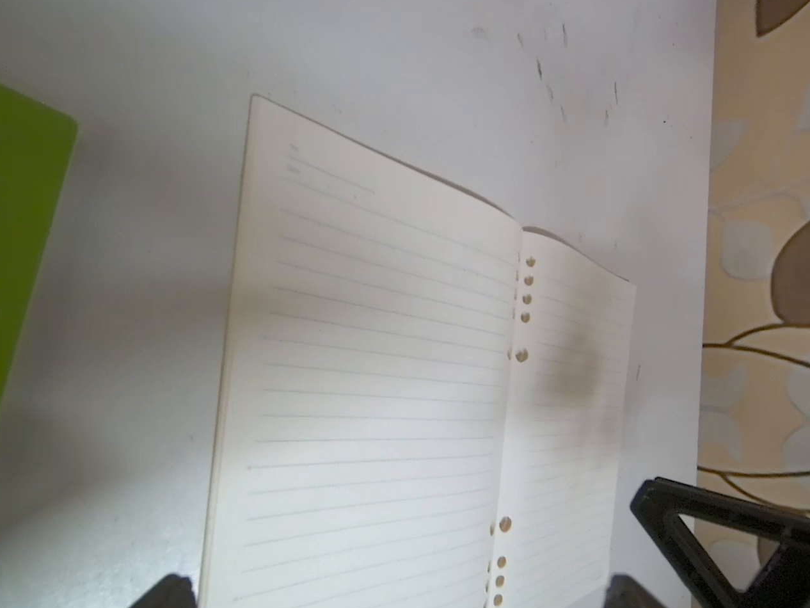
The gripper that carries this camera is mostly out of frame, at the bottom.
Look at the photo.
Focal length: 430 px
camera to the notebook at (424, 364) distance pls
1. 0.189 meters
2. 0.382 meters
1
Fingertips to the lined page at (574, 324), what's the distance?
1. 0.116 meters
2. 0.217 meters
2
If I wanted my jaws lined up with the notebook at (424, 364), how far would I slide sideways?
0.011 meters to the right
